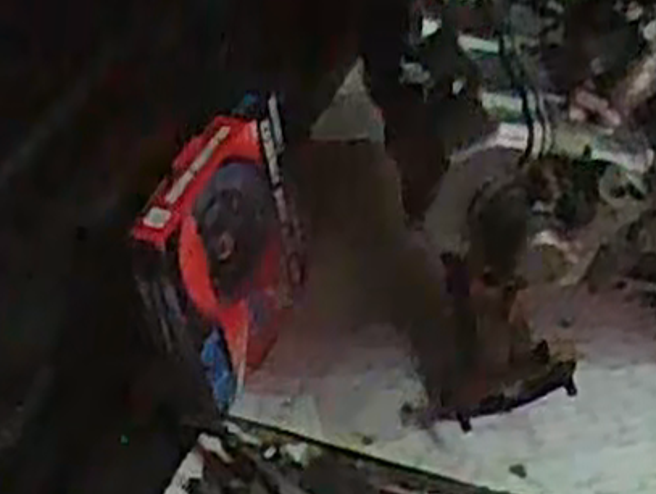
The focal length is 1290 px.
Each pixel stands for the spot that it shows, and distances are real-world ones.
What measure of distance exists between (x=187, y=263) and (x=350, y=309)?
16.5cm

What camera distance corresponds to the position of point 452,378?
41.13 inches

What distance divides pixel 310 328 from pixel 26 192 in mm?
256

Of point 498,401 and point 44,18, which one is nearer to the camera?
point 44,18

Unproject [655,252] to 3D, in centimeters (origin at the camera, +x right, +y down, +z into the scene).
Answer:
(25.0, 0.4, 97.5)

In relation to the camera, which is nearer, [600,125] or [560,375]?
[600,125]

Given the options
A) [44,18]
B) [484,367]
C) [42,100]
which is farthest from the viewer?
[484,367]

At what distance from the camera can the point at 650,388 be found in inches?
41.93

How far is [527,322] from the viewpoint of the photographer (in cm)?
101.7

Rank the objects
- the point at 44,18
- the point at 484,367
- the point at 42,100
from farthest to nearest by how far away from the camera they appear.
the point at 484,367, the point at 42,100, the point at 44,18

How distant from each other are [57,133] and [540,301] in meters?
0.392

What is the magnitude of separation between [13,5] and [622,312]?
1.704ft

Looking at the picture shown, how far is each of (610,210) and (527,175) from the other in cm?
6.3

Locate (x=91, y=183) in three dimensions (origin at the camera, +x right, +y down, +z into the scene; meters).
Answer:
(-0.191, -0.051, 1.045)

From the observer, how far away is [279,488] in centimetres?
100.9

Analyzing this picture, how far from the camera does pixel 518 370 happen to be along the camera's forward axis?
1039 mm

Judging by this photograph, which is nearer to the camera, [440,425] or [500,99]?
[500,99]

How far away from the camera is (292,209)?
1085 mm

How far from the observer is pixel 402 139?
3.156 feet

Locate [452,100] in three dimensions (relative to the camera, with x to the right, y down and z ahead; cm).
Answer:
(9.2, -10.9, 95.3)

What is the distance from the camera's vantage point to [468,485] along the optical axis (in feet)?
3.355

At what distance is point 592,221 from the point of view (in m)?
0.876

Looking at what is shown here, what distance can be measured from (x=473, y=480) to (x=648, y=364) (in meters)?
0.179
